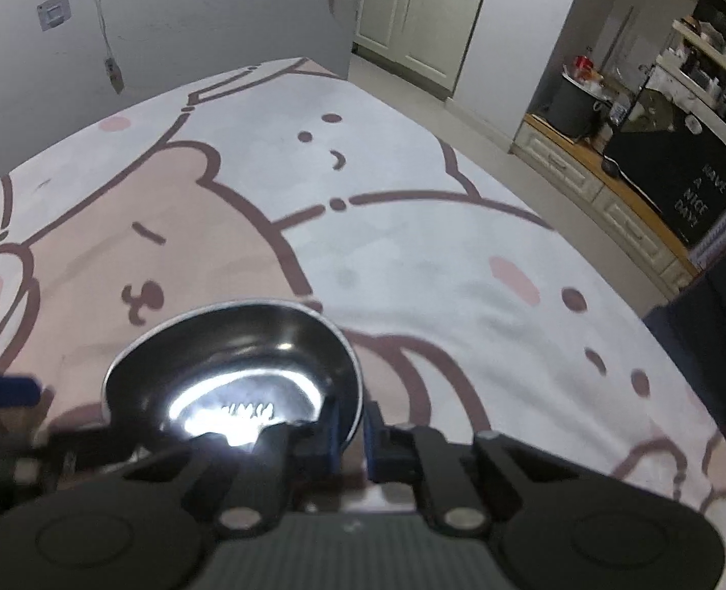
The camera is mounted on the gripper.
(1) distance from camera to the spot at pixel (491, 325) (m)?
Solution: Approx. 0.238 m.
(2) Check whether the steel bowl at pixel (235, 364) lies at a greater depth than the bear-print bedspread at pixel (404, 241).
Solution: No.
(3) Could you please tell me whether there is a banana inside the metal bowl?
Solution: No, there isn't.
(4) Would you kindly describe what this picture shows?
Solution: A black gripper is at a shiny metal bowl resting on a cloth printed with cartoon animals, with cabinets and a cluttered counter in the background.
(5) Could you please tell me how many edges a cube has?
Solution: A cube has twelve edges.
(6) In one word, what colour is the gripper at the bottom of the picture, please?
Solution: Black
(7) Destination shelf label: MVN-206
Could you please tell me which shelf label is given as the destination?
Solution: The destination shelf label is MVN-206.
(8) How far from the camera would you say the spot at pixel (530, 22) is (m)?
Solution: Approx. 1.261 m.
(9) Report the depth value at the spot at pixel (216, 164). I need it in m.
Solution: Approx. 0.288 m.
